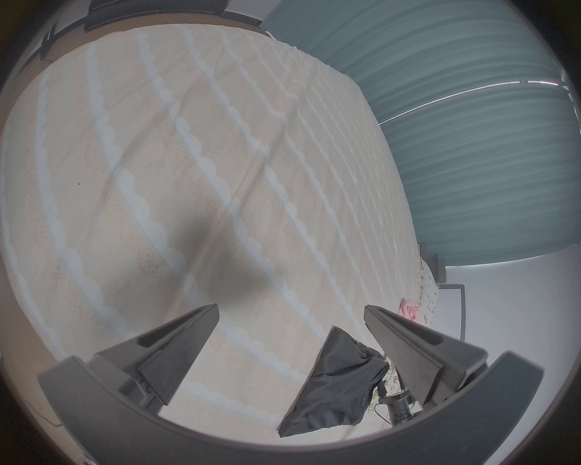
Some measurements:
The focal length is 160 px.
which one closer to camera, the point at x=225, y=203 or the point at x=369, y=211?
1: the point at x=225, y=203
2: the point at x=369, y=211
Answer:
1: the point at x=225, y=203
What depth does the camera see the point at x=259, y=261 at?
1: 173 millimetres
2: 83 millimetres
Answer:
1: 173 millimetres
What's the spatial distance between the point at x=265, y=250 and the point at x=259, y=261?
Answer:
15 millimetres
